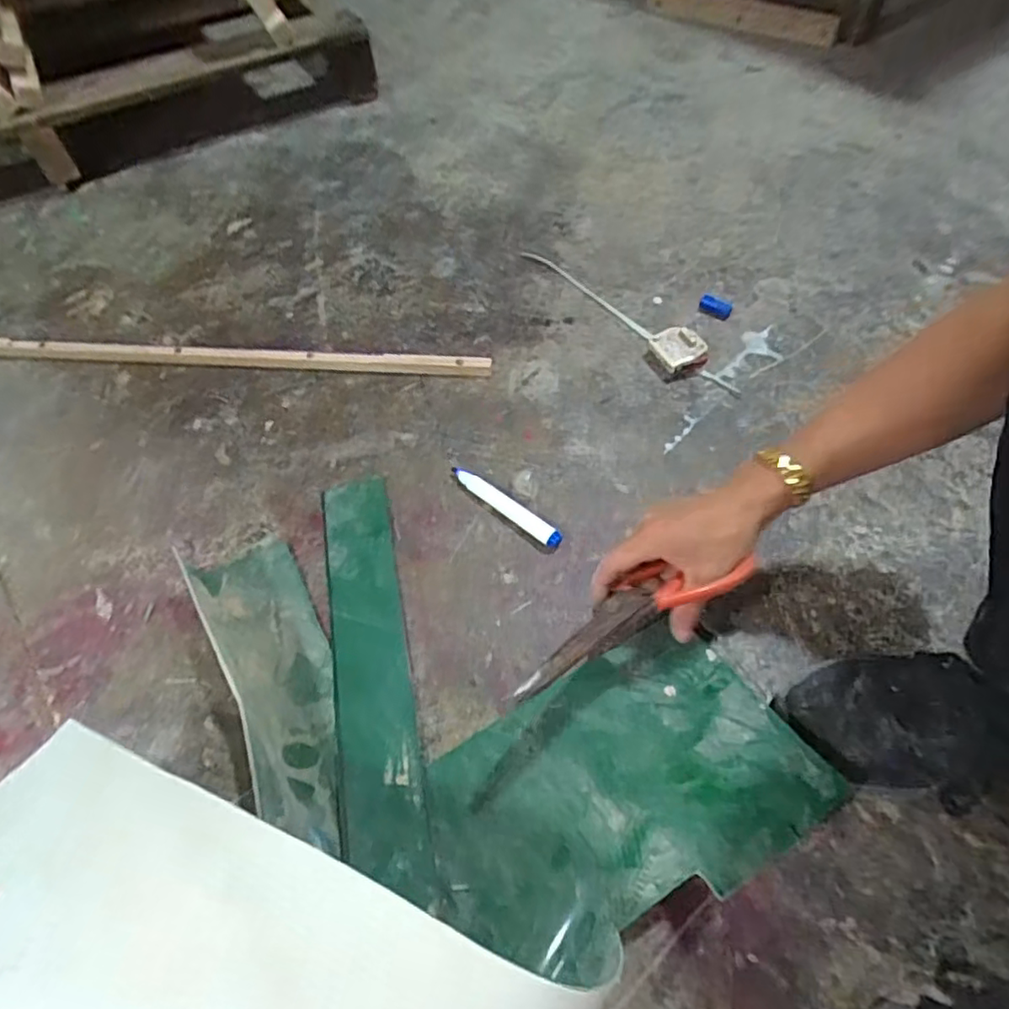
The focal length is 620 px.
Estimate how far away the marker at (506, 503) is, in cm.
59.5
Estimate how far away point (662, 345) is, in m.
0.72
